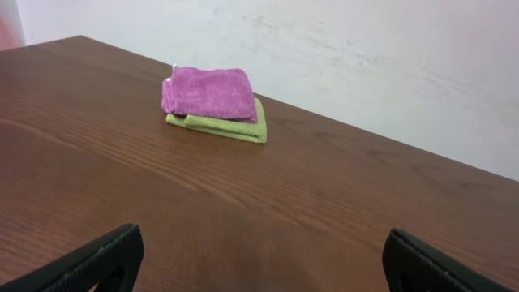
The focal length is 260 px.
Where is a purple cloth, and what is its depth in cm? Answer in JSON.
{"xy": [204, 93], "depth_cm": 44.0}
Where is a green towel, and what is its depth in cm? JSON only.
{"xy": [244, 130], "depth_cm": 44.0}
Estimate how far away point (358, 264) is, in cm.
30.2
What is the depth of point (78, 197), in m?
0.278
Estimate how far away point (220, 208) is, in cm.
31.6
